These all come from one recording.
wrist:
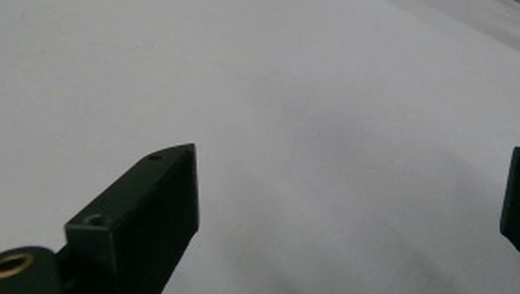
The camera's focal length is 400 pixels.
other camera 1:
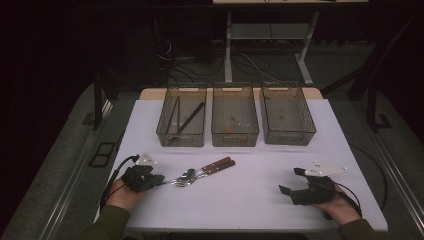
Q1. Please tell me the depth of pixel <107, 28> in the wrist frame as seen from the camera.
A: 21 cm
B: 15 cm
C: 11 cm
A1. A: 21 cm

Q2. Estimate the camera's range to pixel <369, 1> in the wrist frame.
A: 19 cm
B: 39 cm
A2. A: 19 cm

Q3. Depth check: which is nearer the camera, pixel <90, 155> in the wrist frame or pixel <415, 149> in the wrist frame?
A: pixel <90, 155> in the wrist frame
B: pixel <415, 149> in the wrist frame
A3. B: pixel <415, 149> in the wrist frame

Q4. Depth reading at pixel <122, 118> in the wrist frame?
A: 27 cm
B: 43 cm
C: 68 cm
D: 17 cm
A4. D: 17 cm

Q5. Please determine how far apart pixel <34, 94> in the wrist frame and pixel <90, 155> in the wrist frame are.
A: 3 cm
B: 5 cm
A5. B: 5 cm

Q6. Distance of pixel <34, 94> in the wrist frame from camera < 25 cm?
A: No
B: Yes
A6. B: Yes

